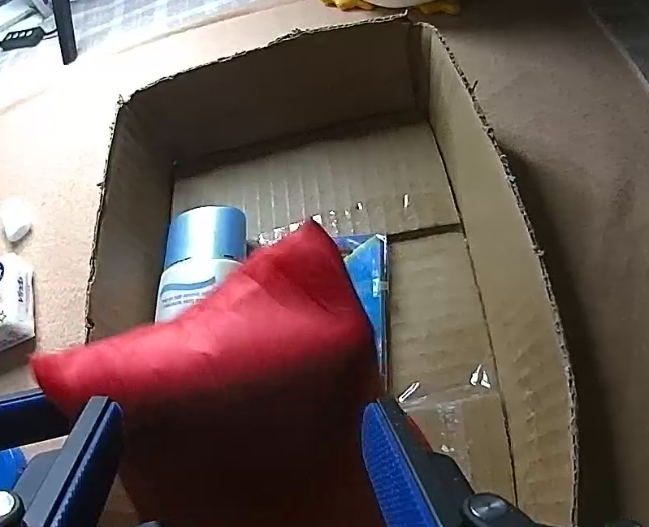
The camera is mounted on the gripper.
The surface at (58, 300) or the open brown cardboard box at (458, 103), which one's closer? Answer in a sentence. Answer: The open brown cardboard box at (458, 103) is closer to the camera.
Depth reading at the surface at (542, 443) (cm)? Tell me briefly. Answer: Looks like 15.8 centimeters.
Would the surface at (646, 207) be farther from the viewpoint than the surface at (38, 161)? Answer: nope
